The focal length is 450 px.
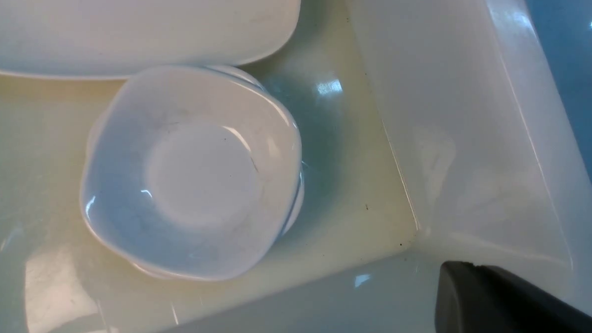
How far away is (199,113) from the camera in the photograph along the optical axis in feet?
0.97

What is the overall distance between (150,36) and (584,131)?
1.033 feet

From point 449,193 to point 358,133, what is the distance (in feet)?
0.29

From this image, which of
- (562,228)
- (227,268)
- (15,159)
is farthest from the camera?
(15,159)

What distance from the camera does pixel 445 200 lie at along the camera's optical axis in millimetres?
264

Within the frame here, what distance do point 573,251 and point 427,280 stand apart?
5.58 inches

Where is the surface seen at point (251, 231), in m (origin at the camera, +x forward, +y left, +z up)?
(0.280, 0.028, -0.041)

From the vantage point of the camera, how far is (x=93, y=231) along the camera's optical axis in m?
0.26

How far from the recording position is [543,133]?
177 millimetres

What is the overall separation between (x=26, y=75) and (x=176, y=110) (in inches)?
3.94

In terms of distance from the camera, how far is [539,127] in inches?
6.98

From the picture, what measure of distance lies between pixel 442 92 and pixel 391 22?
0.06 metres

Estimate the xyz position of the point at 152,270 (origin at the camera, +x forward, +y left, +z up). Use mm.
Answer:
(269, 85, -62)

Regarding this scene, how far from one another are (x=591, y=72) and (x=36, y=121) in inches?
15.58

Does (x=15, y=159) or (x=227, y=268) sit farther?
(x=15, y=159)

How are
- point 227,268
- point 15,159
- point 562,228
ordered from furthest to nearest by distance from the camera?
point 15,159, point 227,268, point 562,228

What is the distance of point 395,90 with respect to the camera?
293mm

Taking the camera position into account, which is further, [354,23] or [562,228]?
[354,23]

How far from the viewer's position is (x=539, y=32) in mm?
327

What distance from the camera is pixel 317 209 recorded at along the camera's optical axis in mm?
313

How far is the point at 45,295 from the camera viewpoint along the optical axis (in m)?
0.30

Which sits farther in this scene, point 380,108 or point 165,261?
point 380,108

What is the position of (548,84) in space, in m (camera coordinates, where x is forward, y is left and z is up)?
(0.180, -0.101, 0.033)
